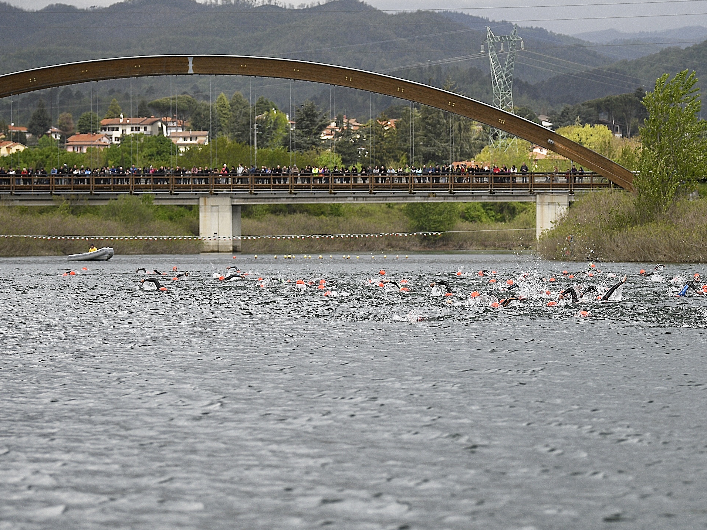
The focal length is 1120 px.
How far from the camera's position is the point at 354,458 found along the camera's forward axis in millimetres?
13462

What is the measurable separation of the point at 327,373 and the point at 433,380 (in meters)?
2.28

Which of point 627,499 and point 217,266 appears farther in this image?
point 217,266

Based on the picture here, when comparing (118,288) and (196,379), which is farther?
(118,288)

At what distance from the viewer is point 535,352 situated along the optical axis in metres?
24.1

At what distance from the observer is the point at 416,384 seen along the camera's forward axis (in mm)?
19441

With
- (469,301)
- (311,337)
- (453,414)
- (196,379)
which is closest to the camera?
(453,414)

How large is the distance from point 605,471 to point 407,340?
14.6 meters

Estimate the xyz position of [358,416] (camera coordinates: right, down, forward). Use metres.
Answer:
(0.09, 2.21, 16.37)

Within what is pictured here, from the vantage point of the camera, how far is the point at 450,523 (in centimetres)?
1037

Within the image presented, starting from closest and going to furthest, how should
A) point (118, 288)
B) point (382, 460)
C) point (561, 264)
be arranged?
point (382, 460) < point (118, 288) < point (561, 264)

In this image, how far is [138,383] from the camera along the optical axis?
20.5 meters

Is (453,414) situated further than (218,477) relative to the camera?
Yes

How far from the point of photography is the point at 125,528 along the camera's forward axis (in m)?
10.6

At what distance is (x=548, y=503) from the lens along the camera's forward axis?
10998mm

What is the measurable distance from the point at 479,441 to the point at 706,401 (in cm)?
475

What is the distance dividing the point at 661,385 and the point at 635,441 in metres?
5.10

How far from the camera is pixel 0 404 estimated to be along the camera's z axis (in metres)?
18.5

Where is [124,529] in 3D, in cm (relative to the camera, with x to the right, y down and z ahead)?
(-209, 244, 1055)

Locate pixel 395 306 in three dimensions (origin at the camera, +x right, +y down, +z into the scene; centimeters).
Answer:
(143, 143, 3788)

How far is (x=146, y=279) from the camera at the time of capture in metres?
55.6

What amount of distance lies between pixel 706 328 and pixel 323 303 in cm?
1506

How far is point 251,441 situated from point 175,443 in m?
0.98
